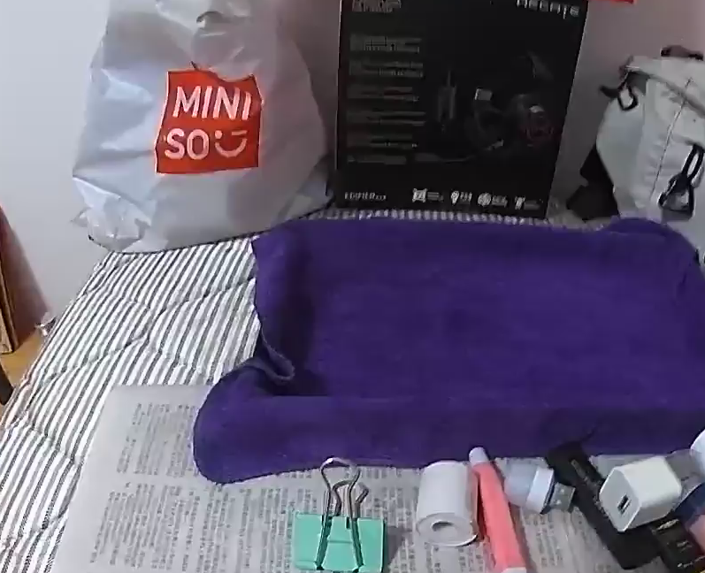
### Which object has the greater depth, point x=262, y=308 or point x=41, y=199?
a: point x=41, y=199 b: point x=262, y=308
a: point x=41, y=199

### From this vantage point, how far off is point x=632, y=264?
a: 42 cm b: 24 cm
a: 42 cm

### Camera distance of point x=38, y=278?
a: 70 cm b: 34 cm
a: 70 cm

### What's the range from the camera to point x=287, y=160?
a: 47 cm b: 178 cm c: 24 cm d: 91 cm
a: 47 cm

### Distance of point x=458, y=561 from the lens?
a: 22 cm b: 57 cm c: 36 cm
a: 22 cm

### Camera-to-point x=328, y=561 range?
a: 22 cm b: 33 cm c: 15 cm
a: 22 cm

